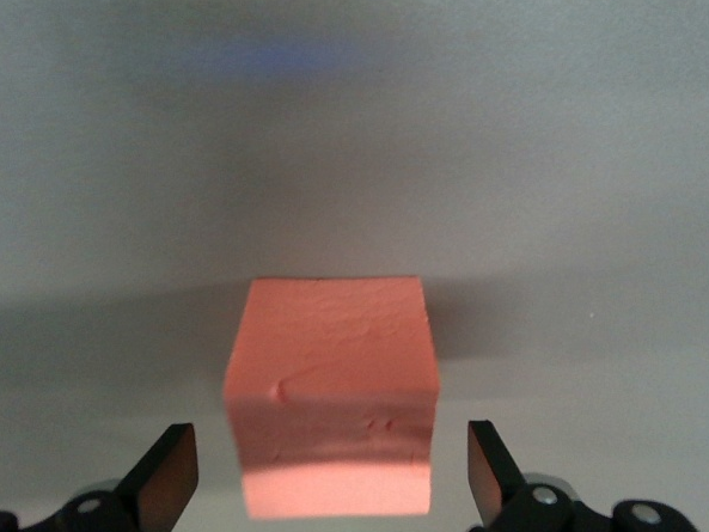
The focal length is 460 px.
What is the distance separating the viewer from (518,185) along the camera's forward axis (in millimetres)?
157

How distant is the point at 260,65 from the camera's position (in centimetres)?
13.6

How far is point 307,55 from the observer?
0.442ft

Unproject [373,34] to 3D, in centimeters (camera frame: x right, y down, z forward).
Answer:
(0.6, -6.6, 13.2)

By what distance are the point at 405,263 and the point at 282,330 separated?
5.2cm

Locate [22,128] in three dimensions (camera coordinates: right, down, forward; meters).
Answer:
(-0.103, -0.043, 0.145)

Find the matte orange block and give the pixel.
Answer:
[336,396]

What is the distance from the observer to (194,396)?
20.8 centimetres

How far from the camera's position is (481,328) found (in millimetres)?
190

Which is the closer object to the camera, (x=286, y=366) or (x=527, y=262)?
(x=286, y=366)

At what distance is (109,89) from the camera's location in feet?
0.46

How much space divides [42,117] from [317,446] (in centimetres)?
13.2

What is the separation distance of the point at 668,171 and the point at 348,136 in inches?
4.33

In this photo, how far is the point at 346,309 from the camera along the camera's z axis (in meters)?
0.16

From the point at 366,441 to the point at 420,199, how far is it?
81mm

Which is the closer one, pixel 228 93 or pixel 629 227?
pixel 228 93

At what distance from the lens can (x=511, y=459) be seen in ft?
0.41

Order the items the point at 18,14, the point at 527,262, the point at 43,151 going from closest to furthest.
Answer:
the point at 18,14, the point at 43,151, the point at 527,262
